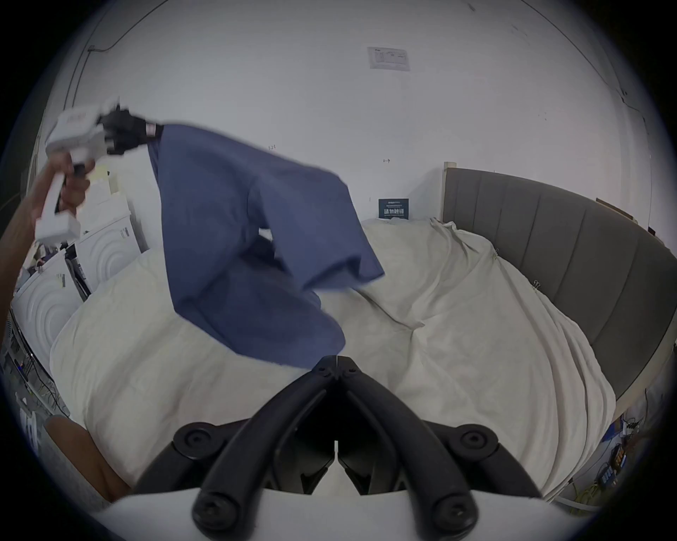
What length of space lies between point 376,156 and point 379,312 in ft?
2.906

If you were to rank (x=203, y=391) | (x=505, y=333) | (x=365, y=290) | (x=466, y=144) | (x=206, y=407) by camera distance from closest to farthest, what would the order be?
(x=206, y=407)
(x=203, y=391)
(x=505, y=333)
(x=365, y=290)
(x=466, y=144)

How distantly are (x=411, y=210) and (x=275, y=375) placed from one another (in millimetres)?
1080

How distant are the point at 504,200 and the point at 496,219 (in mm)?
74

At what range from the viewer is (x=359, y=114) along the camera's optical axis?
0.834m

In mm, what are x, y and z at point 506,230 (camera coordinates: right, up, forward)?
(541, 129, 488)

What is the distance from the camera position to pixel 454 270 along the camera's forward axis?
50.4cm

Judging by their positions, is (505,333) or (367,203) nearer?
(505,333)

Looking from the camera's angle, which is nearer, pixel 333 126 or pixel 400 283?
pixel 400 283

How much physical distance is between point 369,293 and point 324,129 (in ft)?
2.958

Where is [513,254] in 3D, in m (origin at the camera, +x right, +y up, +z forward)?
(0.538, 0.049, 0.460)

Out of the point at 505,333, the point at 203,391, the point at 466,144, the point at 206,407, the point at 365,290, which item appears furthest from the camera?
the point at 466,144

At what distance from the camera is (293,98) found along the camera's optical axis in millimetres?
782

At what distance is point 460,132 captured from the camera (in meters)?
0.834

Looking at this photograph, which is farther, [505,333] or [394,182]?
[394,182]

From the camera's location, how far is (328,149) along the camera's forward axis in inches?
36.60

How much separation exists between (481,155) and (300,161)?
108.8 cm

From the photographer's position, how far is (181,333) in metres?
0.373

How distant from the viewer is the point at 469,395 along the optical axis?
21.9 cm

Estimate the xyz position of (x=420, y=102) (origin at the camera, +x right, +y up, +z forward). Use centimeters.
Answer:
(44.4, 91.6, 77.4)

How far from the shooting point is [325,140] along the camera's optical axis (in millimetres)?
904

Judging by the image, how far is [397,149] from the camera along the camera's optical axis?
0.921m

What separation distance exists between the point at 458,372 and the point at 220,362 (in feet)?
1.397
